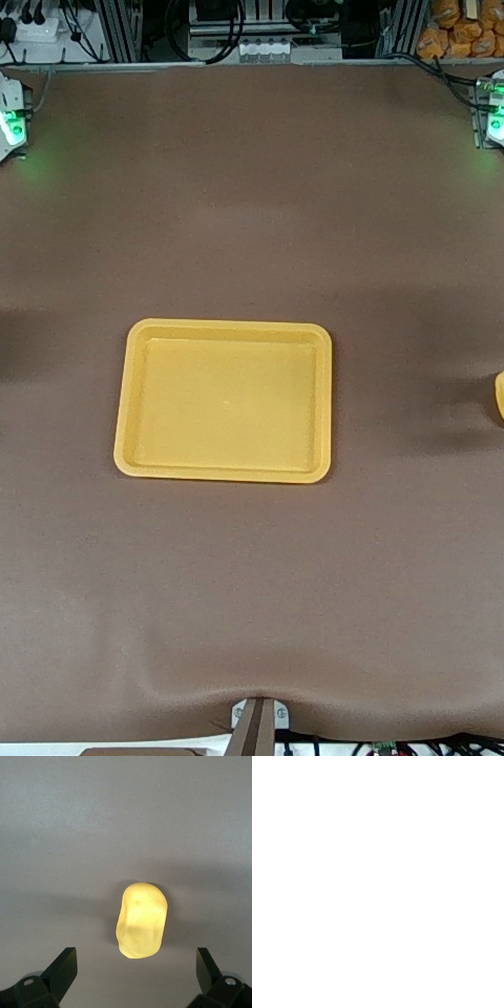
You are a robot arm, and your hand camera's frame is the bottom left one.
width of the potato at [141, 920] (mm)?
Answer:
Just about 56 mm.
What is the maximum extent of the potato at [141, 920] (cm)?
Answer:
My estimate is 9.0 cm.
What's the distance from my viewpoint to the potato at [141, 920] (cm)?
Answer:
22.7 cm or so.
